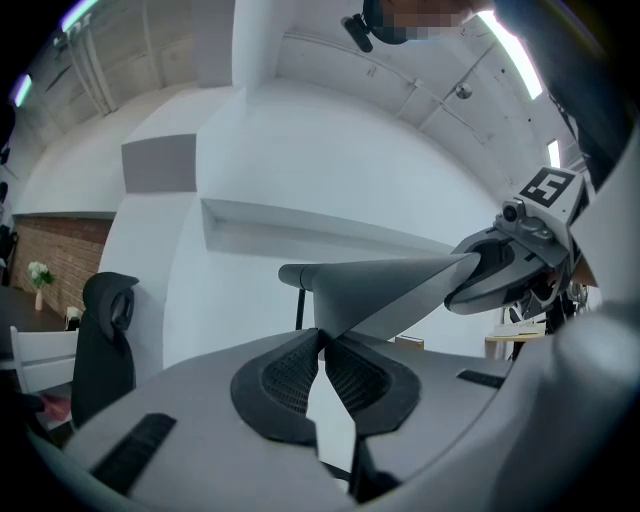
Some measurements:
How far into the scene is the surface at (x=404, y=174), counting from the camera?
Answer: 84 centimeters
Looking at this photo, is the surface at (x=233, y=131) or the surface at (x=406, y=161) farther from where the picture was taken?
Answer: the surface at (x=406, y=161)
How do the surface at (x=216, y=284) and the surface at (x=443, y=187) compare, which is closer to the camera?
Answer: the surface at (x=216, y=284)
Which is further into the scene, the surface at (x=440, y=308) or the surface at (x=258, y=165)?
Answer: the surface at (x=440, y=308)
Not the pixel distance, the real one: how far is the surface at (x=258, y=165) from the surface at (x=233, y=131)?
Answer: 28 centimeters
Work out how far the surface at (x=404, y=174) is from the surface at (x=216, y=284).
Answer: 119 centimeters
